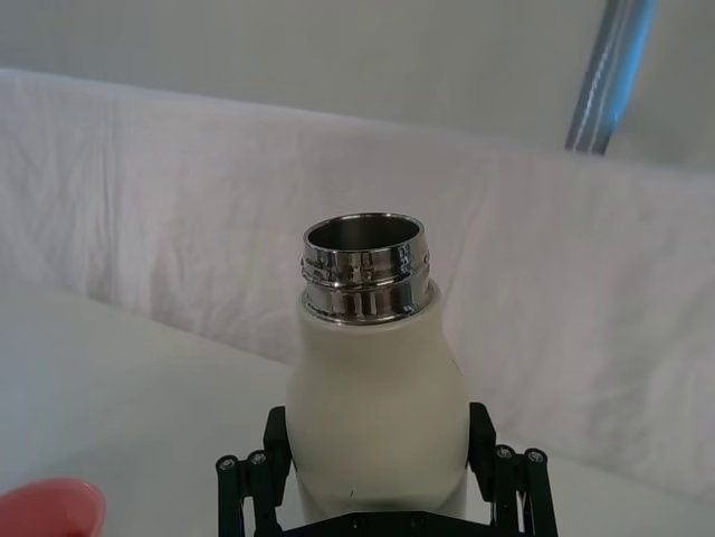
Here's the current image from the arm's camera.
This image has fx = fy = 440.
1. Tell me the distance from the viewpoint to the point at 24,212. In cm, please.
73.9 centimetres
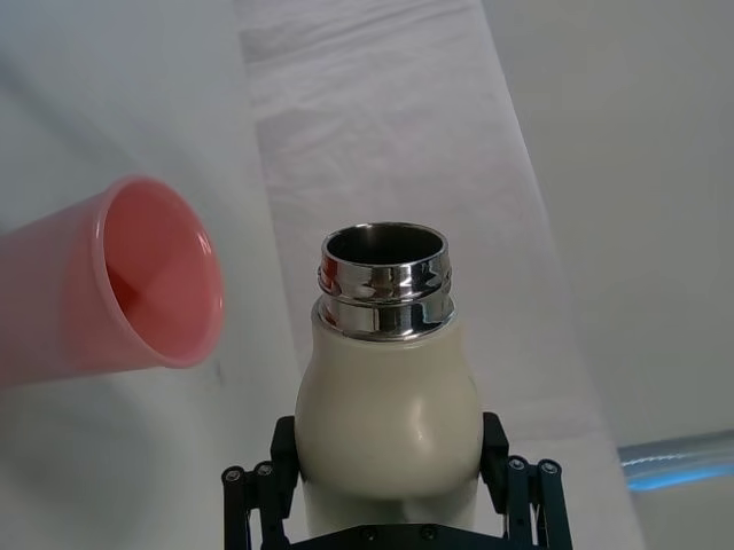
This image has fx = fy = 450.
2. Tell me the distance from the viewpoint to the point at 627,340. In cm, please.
71.8 centimetres
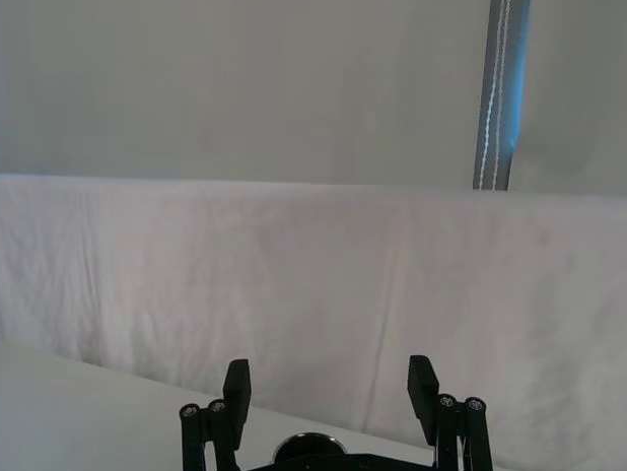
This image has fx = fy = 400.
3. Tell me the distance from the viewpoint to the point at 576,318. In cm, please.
45.8 centimetres
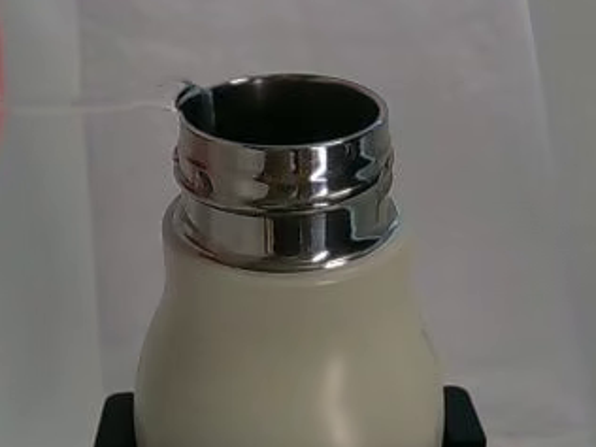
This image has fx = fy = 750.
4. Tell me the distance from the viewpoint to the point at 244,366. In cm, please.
14.7 centimetres
